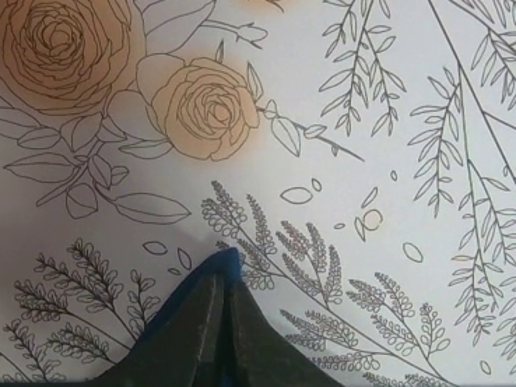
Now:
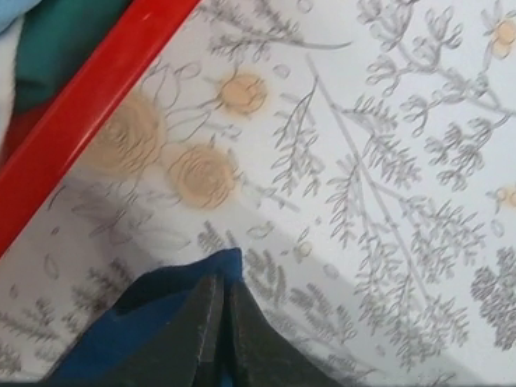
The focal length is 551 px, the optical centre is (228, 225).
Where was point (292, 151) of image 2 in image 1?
[354, 63]
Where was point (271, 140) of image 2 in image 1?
[319, 45]
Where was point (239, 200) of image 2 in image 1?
[267, 145]
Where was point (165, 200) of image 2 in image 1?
[148, 149]
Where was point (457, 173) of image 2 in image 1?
out of view
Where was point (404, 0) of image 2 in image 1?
out of view
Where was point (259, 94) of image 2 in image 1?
out of view
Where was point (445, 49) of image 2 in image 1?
out of view
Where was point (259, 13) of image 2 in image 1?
out of view
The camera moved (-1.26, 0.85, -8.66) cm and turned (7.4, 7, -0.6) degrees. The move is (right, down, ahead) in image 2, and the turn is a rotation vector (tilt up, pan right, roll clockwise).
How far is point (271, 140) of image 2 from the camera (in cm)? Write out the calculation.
In image 1: (319, 45)
Lens distortion: small
Corrected for the turn = (319, 45) rotated by (-7.4, -7, 0.6) degrees = (250, 123)
Shift in x = 250 - 271 = -21 px
Pixels from centre = 250 - 228 = 22 px
Depth = (focal length * move right - pixels from centre * move ahead) / shift = (551 * (-1.26) - 22 * (-8.66)) / (-21) = (-694.26 - (-190.52)) / (-21) = -503.74 / (-21) = 24.0 cm
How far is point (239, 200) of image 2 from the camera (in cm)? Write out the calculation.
In image 1: (267, 145)
Lens distortion: small
Corrected for the turn = (267, 145) rotated by (-7.4, -7, 0.6) degrees = (200, 217)
Shift in x = 200 - 239 = -39 px
Pixels from centre = 200 - 228 = -28 px
Depth = (focal length * move right - pixels from centre * move ahead) / shift = (551 * (-1.26) - (-28) * (-8.66)) / (-39) = (-694.26 - 242.48) / (-39) = -936.74 / (-39) = 24.0 cm
